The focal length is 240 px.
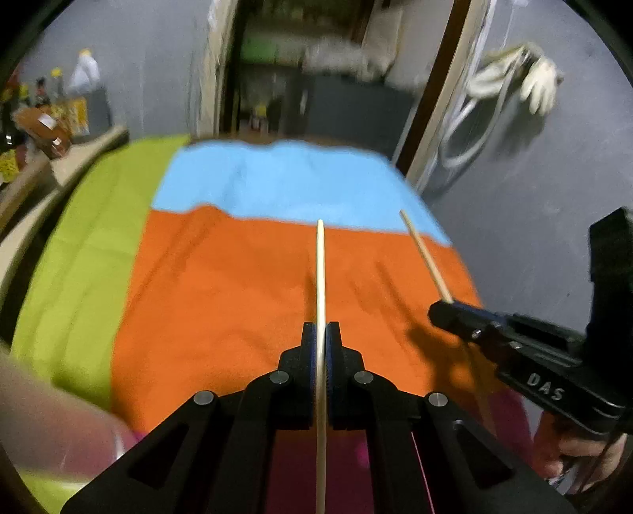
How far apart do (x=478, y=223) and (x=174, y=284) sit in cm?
84.6

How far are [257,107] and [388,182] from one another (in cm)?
162.7

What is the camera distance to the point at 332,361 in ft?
0.288

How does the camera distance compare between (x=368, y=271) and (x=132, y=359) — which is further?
(x=368, y=271)

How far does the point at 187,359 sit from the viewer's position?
133 mm

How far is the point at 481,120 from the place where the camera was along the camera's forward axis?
0.554 m

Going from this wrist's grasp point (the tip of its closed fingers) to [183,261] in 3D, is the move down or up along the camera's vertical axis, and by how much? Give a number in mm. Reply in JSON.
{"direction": "up", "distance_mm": 39}

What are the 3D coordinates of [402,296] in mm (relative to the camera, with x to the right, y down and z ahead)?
(76, 27, 209)

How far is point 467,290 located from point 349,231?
0.488ft

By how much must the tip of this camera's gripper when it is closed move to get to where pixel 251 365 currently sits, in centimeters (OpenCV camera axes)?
(-4.3, 2.9, 1.3)

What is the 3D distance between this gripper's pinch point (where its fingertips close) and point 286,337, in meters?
0.041

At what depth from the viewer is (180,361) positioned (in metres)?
0.131

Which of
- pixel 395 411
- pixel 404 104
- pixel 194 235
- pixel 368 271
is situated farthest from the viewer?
pixel 404 104

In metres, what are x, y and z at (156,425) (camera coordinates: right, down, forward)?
(-0.099, 0.097, 0.099)

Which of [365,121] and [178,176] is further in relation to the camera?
[365,121]

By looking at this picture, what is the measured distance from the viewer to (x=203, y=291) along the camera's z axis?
0.166m

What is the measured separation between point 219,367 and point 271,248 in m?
0.111

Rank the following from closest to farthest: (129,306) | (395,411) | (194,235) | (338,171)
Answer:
(395,411) → (129,306) → (194,235) → (338,171)

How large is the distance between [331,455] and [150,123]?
726 millimetres

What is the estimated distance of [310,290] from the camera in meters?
0.193

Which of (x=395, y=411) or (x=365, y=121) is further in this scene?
(x=365, y=121)

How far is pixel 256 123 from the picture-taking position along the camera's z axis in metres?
1.409

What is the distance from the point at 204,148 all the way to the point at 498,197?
788mm

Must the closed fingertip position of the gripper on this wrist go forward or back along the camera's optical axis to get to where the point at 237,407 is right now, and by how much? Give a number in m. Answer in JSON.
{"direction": "back", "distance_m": 0.067}

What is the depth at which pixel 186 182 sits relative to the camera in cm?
23.1

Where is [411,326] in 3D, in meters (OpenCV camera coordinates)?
(0.079, 0.050, 0.190)

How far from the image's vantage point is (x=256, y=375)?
0.140 meters
